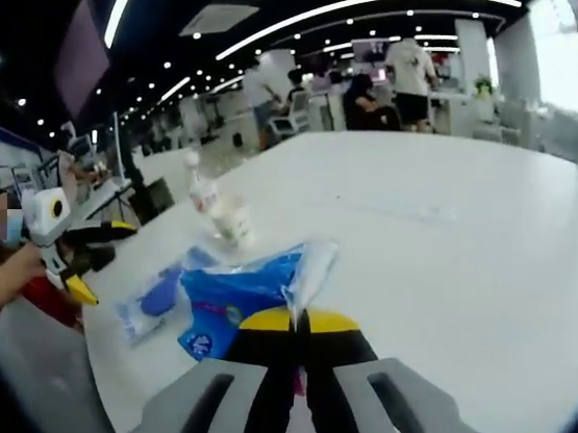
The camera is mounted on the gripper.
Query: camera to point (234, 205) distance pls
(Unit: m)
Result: Looks like 0.37 m.
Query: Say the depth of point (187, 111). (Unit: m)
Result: It's about 4.19 m away.
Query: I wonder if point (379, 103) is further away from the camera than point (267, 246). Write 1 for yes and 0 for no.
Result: 1
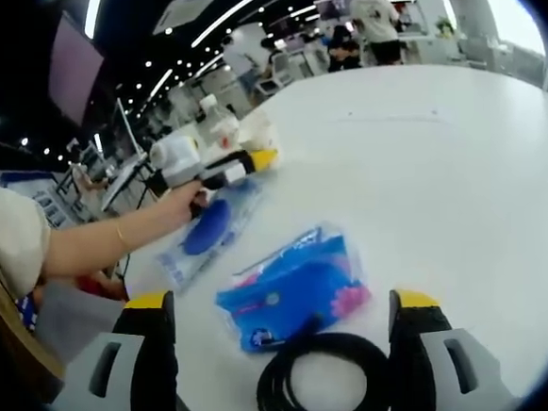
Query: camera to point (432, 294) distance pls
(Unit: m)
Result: Looks like 0.12 m.
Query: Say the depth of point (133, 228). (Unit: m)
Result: It's about 0.25 m away.
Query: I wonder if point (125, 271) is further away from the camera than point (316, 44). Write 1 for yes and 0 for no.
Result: 0
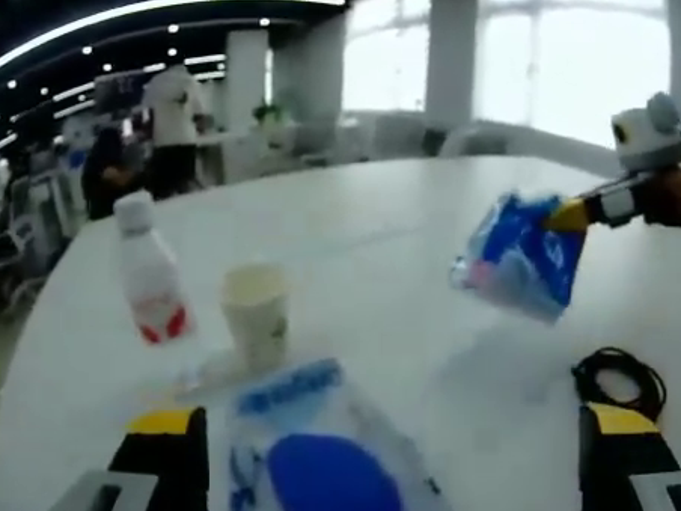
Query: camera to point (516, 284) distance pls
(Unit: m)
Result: Looks like 0.21 m.
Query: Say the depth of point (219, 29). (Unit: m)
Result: It's about 4.04 m away.
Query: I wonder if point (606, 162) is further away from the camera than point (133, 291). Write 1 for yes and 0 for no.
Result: 1
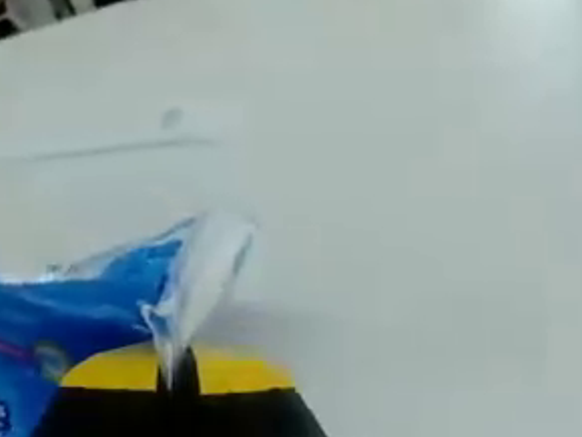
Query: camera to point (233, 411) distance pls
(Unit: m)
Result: Looks like 0.08 m.
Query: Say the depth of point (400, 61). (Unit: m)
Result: It's about 0.33 m away.
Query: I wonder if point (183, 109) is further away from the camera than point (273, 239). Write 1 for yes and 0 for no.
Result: 1
